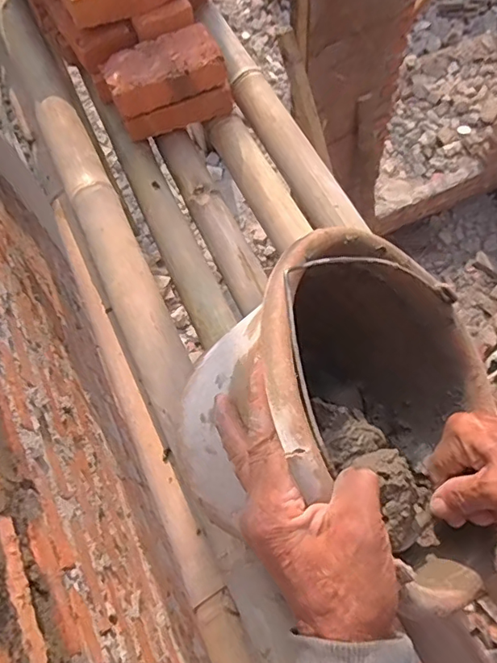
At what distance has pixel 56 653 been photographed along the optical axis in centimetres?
50.4

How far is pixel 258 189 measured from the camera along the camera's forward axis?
0.683m

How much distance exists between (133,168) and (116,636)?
2.029 feet

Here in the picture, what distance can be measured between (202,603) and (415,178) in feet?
8.362

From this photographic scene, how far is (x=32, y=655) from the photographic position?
46.1cm

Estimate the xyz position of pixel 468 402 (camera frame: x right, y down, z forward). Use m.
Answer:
(0.203, 0.065, 0.476)

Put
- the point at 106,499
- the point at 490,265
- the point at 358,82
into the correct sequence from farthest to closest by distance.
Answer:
the point at 490,265, the point at 358,82, the point at 106,499

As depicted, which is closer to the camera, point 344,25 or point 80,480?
point 80,480

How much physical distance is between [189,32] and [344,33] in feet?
2.915

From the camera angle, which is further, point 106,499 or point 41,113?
point 106,499

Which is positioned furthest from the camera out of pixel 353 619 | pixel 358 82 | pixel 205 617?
pixel 358 82

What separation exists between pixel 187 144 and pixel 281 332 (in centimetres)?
49.7

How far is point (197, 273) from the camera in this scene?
642mm

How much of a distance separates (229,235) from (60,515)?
0.423 metres

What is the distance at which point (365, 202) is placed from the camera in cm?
200.3

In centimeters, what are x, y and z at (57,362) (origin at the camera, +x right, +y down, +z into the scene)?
(-35.0, 5.7, 94.5)

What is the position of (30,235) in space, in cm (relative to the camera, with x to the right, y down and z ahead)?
(-49.3, -21.6, 116.5)

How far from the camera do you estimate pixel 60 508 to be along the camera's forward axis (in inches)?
26.73

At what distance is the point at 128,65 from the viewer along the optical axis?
2.140ft

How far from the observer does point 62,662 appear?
1.663ft

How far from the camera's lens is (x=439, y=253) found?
2588 millimetres

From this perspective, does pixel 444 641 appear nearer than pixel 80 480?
Yes

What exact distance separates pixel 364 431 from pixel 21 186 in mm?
1177
